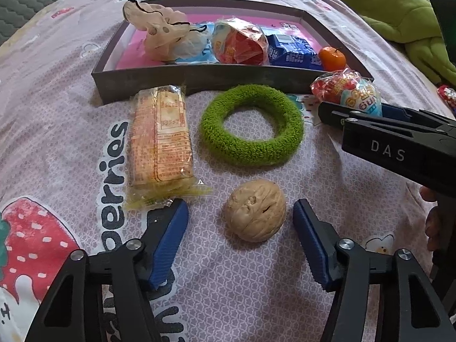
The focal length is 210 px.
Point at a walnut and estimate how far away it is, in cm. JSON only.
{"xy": [254, 210], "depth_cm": 9.9}
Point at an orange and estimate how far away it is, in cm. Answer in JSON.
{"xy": [333, 59], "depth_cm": 22.3}
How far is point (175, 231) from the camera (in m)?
0.09
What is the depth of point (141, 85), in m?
0.16
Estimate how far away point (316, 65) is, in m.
0.22
